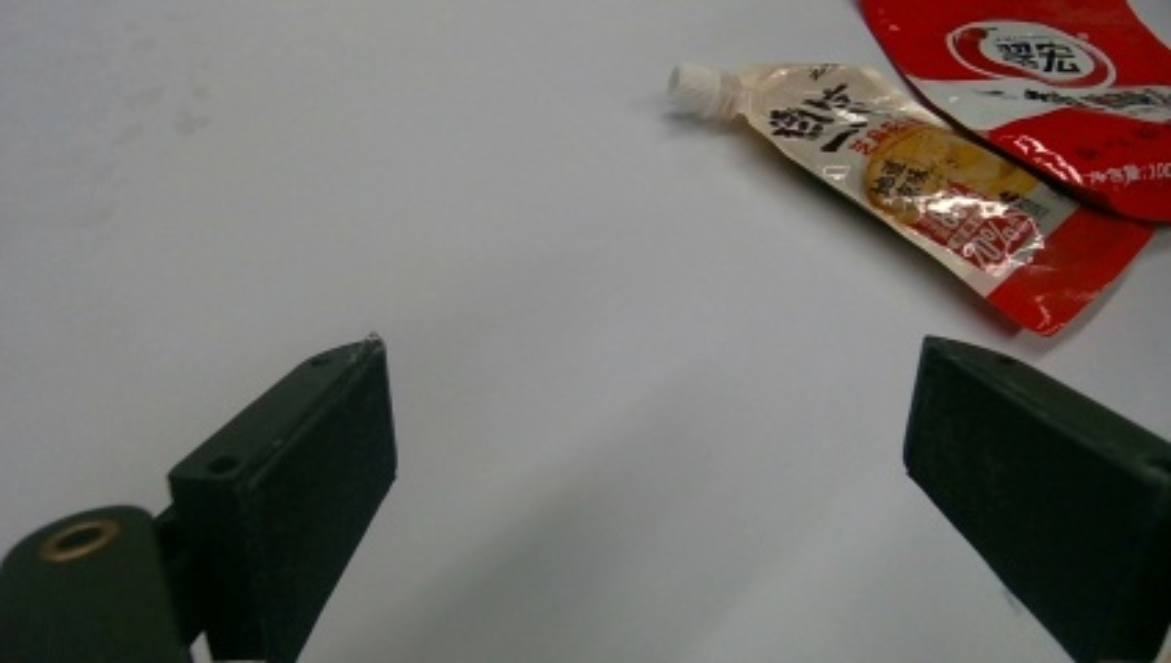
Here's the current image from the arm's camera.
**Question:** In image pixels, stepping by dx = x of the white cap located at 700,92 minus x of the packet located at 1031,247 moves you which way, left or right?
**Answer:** left

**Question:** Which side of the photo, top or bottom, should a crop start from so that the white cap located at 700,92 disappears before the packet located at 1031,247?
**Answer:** top

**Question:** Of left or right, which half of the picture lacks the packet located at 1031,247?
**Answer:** left

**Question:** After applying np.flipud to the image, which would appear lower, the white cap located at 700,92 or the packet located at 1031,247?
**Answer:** the white cap

